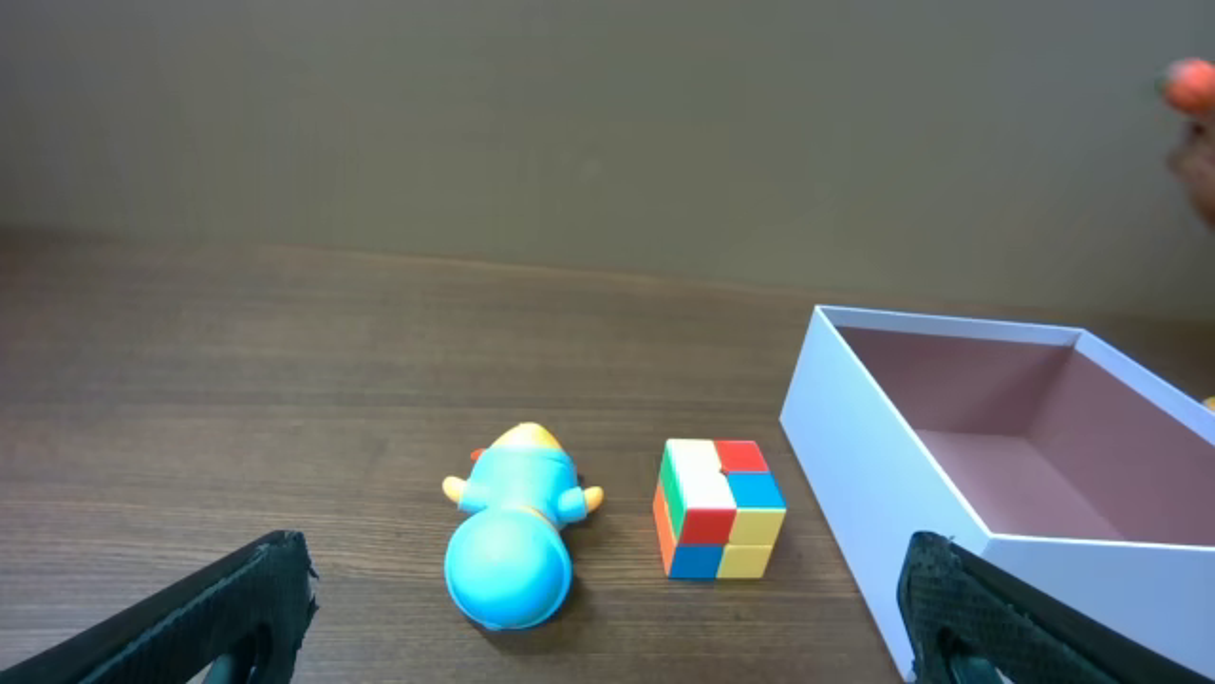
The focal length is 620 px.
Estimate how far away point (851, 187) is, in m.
0.600
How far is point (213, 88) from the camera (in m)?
0.526
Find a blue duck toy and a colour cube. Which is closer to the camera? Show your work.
Blue duck toy: pixel (507, 569), depth ≈ 24.7 cm
Colour cube: pixel (718, 504), depth ≈ 28.2 cm
Depths: 24.7 < 28.2
Answer: blue duck toy
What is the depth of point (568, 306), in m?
0.548
